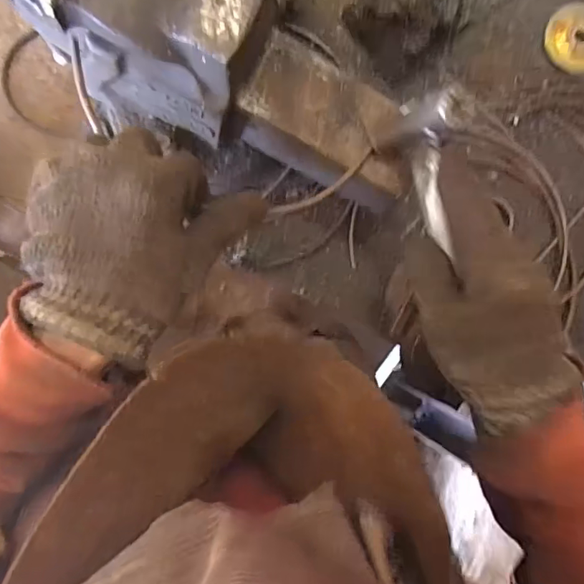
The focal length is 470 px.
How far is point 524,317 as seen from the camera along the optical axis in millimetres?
279

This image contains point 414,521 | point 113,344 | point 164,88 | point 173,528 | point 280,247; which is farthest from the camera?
point 280,247

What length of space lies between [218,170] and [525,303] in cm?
27.1

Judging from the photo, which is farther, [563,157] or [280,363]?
[563,157]

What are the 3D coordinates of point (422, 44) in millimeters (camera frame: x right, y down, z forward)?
(121, -229, 427)

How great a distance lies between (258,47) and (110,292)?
203mm

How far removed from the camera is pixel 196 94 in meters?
0.311

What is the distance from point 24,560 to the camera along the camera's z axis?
0.167 meters

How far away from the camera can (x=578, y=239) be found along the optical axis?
0.517m

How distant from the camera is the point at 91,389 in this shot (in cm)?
24.8

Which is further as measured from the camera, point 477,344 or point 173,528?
point 477,344

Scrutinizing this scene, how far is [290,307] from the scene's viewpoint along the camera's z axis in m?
0.476

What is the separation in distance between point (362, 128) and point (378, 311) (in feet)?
0.668

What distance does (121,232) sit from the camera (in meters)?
0.246

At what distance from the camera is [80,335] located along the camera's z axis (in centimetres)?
24.7

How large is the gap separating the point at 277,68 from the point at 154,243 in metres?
0.172

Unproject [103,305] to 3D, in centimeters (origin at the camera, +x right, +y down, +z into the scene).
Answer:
(-10.2, 0.7, 25.3)

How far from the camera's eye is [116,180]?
252 millimetres

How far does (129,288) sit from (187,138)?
19.6cm

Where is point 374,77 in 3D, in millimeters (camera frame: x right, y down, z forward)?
(86, -224, 483)

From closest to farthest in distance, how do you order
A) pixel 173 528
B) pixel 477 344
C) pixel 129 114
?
pixel 173 528, pixel 477 344, pixel 129 114

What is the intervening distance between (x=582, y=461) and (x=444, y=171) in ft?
0.654
